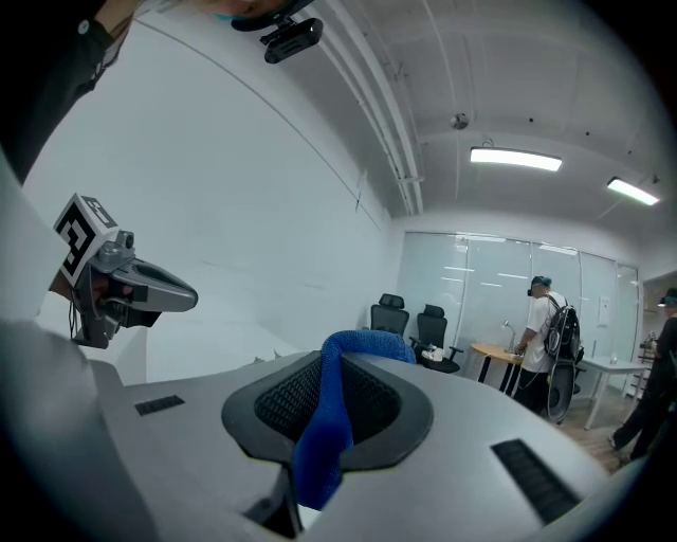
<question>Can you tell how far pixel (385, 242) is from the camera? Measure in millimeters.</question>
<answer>2683</answer>
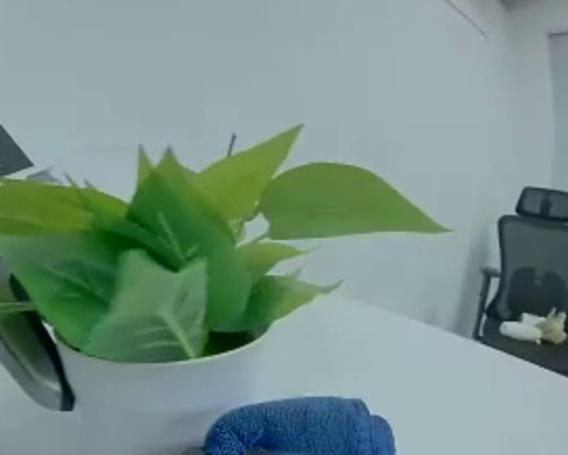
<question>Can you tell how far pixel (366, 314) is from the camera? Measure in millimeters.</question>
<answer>531</answer>
